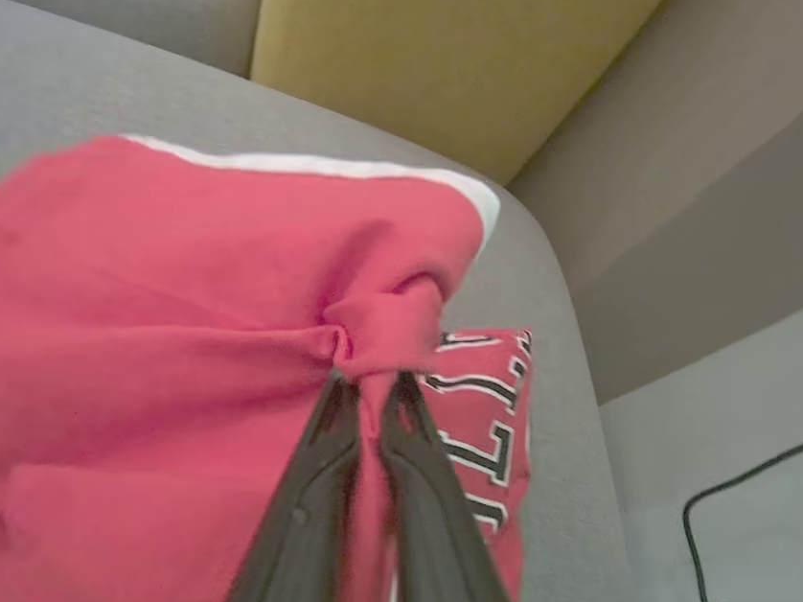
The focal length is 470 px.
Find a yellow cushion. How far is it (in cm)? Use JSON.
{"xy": [450, 46], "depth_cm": 39.0}
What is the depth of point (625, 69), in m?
0.416
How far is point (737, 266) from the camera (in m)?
0.400
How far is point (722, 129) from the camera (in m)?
0.336
